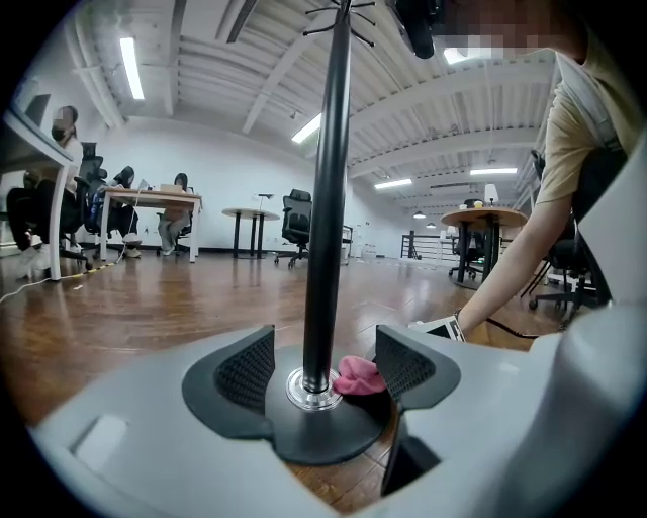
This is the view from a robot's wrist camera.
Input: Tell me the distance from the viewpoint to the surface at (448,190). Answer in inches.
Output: 166.3 in
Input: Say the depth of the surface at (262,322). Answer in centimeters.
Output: 49.2 cm
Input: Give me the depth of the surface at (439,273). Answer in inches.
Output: 84.6 in
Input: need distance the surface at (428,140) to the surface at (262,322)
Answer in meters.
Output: 4.307 m
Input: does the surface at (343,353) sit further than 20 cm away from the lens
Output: yes
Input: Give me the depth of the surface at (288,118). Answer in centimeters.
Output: 246.4 cm
